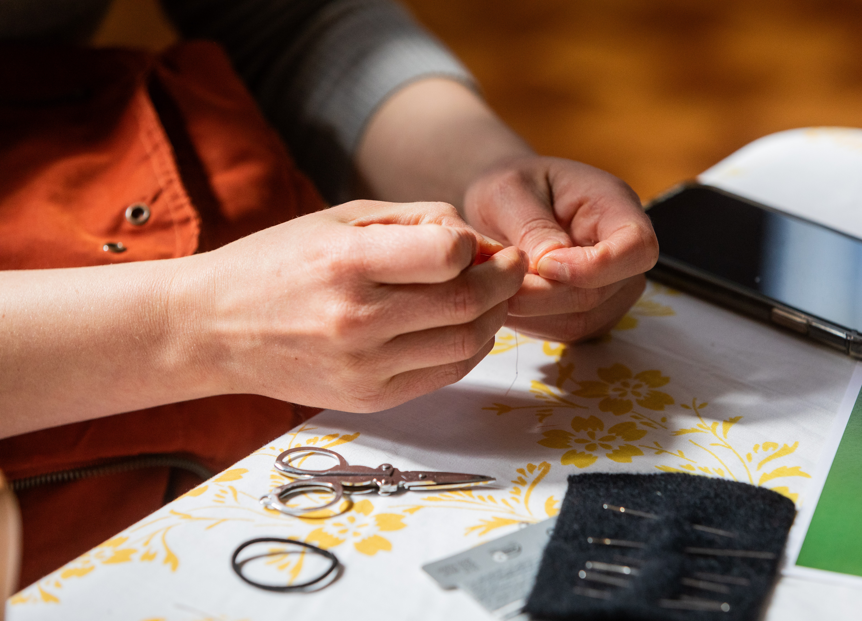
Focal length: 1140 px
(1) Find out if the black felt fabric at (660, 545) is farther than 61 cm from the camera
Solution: no
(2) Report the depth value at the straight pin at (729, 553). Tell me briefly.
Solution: The camera is 41.9 cm from the straight pin at (729, 553).
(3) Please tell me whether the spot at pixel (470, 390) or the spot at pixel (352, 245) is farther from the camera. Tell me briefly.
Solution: The spot at pixel (470, 390), it's more distant.
